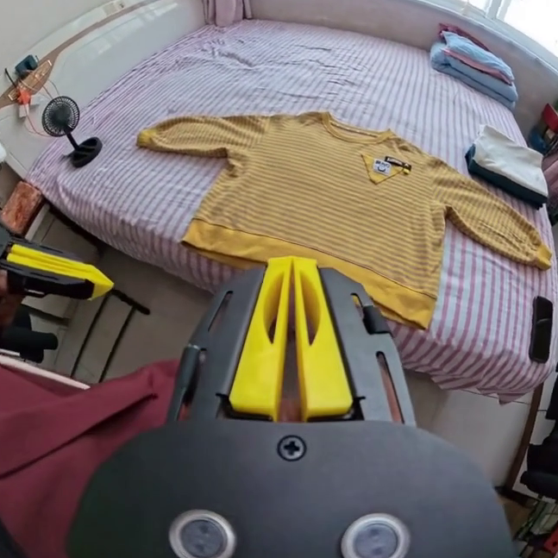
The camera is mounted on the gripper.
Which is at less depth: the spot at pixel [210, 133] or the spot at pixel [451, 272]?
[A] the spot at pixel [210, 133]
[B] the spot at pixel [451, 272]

[B] the spot at pixel [451, 272]

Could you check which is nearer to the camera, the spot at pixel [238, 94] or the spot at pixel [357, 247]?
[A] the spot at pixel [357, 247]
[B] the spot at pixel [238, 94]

[A] the spot at pixel [357, 247]

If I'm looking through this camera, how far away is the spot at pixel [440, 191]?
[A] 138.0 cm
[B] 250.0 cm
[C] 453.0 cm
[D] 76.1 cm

[D] 76.1 cm

